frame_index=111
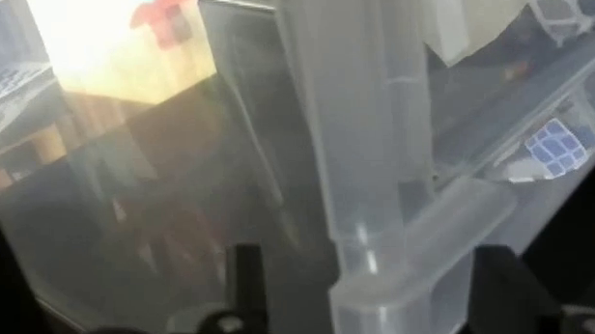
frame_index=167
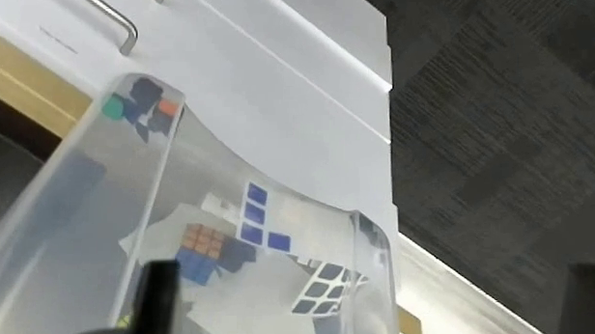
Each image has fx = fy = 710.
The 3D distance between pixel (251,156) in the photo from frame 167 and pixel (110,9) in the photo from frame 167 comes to nineteen centimetres.
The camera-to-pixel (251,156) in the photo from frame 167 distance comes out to sixty-seven centimetres.
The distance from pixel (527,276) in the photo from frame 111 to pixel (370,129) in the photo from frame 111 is five centimetres.
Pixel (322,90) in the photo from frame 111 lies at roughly thirteen centimetres from the camera.
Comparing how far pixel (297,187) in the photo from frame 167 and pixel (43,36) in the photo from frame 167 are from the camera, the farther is pixel (297,187) in the photo from frame 167.
